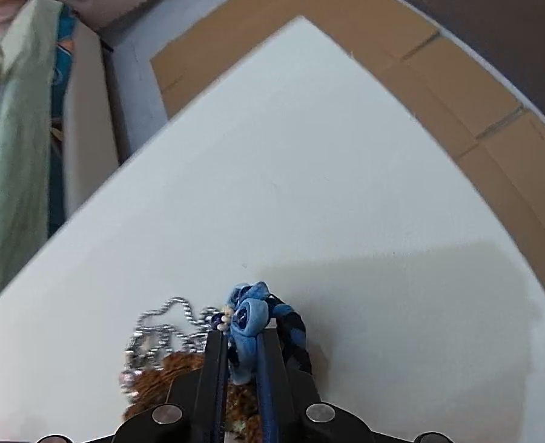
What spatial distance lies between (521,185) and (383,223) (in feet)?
1.67

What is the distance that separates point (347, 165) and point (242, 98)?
0.282 ft

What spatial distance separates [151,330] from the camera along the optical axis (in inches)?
7.44

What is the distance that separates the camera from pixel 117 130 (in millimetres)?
1054

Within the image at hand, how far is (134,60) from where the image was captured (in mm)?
1255

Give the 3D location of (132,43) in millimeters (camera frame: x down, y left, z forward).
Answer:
(-733, 546, 1316)

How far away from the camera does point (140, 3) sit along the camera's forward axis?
132.9 cm

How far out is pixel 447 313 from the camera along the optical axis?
0.405 feet

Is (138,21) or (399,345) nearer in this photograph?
(399,345)

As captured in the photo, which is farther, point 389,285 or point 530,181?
point 530,181

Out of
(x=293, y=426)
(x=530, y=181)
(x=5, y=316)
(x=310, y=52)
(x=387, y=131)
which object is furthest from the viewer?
(x=530, y=181)

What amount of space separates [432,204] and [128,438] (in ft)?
0.43

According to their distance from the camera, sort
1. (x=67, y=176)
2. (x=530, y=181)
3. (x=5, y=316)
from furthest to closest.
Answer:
(x=67, y=176)
(x=530, y=181)
(x=5, y=316)

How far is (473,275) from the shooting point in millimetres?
123

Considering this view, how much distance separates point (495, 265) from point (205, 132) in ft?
0.57

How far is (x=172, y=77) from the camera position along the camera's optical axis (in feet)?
3.52

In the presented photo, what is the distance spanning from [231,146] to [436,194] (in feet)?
0.38

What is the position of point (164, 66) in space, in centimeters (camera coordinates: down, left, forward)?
(-51.7, 34.5, 112.1)

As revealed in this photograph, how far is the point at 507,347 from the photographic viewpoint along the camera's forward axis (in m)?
0.11

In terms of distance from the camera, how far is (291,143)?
7.29 inches

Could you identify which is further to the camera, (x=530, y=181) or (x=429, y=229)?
(x=530, y=181)

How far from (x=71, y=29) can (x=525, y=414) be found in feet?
4.82

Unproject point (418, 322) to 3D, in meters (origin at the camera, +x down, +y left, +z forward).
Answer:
(0.037, -0.055, 0.128)
